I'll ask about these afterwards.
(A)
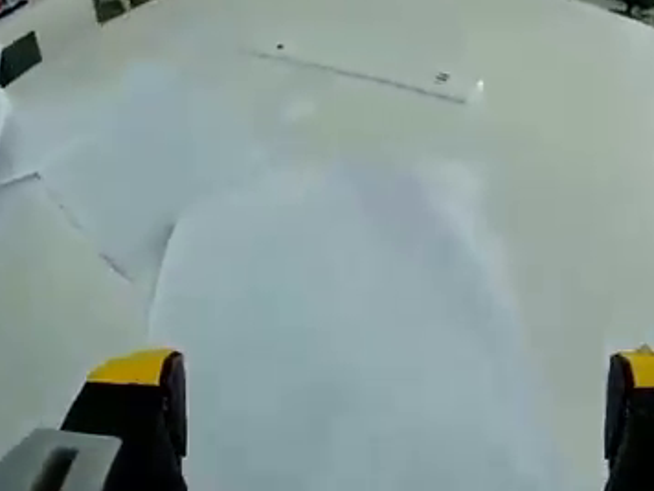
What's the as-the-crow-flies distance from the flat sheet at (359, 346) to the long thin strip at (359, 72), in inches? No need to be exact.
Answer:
11
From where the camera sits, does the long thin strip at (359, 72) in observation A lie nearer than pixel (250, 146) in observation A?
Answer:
No
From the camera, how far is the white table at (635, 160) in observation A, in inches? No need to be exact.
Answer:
10
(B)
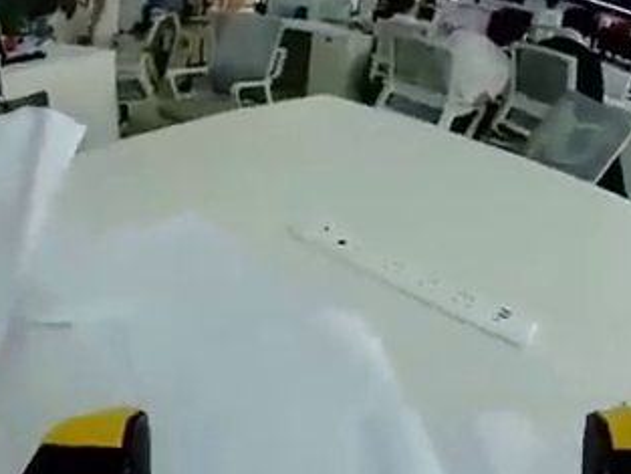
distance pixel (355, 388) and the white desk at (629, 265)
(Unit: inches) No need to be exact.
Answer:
19
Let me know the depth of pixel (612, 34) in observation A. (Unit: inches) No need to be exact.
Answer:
18
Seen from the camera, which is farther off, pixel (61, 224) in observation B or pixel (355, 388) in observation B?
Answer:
pixel (61, 224) in observation B
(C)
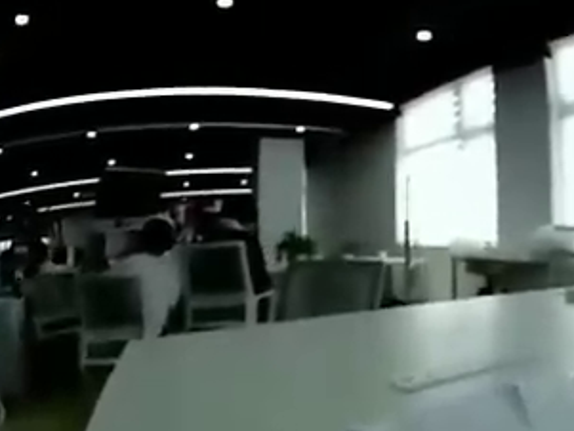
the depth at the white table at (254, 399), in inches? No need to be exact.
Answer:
21
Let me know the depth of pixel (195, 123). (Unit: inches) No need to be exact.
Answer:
211
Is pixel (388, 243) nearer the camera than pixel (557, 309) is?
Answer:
No
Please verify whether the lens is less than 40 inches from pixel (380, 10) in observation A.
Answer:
Yes
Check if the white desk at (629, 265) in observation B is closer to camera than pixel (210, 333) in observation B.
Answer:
No
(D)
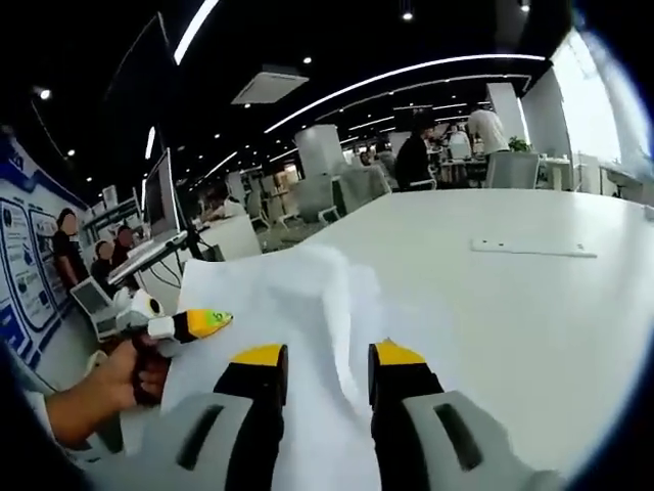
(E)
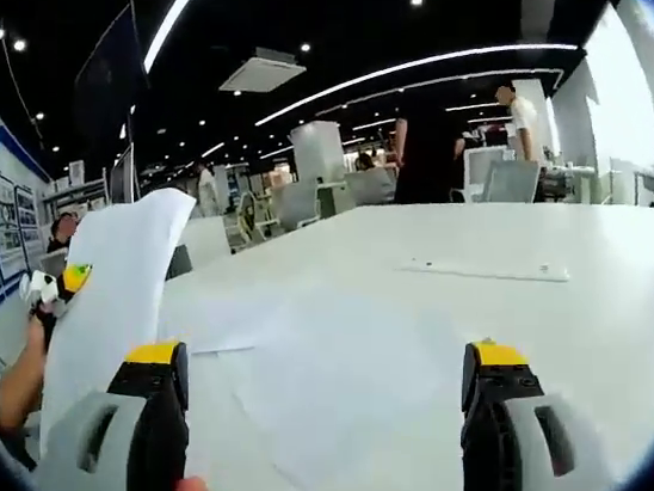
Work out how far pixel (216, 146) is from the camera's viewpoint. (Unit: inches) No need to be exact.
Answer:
190
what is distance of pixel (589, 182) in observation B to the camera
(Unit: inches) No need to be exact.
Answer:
30
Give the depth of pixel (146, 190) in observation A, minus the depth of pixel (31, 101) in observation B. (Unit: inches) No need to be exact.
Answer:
-52
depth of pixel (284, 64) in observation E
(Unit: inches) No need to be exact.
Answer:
102
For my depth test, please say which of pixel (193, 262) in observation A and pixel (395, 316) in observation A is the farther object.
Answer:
pixel (193, 262) in observation A
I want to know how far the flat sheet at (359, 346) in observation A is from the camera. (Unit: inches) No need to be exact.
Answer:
7
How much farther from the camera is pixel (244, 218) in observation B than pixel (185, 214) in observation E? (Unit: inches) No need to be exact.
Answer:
9
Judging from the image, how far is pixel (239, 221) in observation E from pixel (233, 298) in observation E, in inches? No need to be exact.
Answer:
90
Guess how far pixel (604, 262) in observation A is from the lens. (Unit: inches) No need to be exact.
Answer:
8
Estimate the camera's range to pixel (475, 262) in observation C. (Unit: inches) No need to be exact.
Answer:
118
